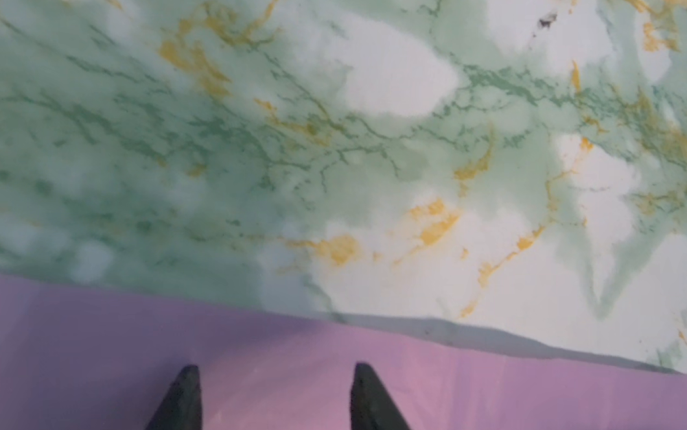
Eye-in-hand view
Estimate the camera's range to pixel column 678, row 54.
7.2 inches
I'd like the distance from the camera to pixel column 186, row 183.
3.6 inches
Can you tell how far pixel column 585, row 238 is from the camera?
6.7 inches
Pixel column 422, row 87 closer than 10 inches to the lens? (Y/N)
Y
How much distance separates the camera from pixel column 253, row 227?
4.0 inches
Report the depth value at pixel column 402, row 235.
4.9 inches
